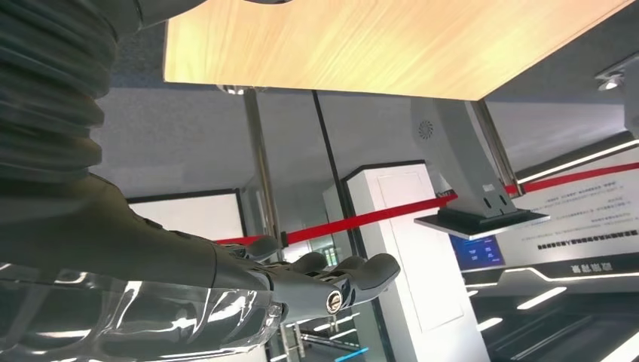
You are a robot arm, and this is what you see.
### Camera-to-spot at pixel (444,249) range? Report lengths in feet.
Approximately 11.8 feet

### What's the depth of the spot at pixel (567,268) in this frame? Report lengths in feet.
Approximately 17.8 feet

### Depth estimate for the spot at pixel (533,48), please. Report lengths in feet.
Approximately 1.8 feet

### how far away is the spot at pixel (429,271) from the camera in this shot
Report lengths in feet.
Approximately 11.3 feet

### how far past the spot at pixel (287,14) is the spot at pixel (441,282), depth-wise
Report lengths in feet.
Approximately 10.2 feet

